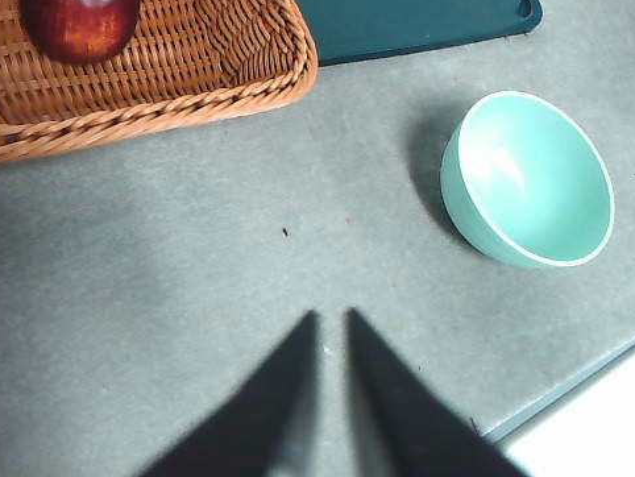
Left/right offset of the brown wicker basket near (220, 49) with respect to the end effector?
For the brown wicker basket near (220, 49): 7.1 centimeters to the left.

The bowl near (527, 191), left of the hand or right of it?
For the bowl near (527, 191), it's right.

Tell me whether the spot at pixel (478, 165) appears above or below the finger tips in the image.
In the image, the spot at pixel (478, 165) is above the finger tips.

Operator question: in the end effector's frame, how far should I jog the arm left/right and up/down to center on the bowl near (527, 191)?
Aligning the claw with the bowl near (527, 191) in the gripper frame takes 14.3 centimeters to the right and 9.1 centimeters down.

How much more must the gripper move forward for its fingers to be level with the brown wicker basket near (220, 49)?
About 27.1 centimeters along the axis.

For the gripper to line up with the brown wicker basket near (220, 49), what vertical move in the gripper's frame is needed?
Roughly 1.9 centimeters up.

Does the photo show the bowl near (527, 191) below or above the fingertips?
The bowl near (527, 191) appears above the fingertips in the photo.

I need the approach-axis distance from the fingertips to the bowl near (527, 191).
Something like 31.0 centimeters.

